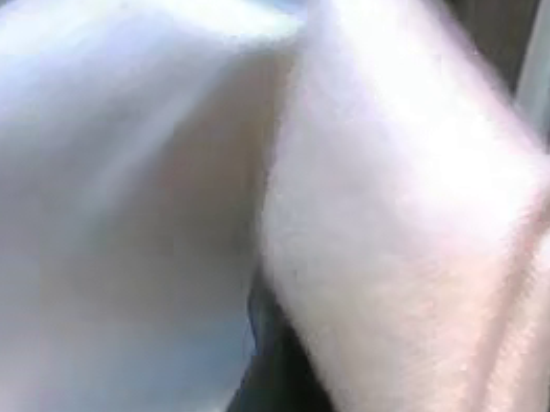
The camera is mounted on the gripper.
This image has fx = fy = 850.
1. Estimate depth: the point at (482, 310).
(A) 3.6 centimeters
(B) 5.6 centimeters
(B)
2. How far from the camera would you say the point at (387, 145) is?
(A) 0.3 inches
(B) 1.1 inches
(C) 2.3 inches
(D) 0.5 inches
(C)
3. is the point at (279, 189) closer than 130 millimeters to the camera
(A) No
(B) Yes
(B)
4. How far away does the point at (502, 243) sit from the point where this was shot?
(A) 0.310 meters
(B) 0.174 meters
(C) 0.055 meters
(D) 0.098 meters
(C)
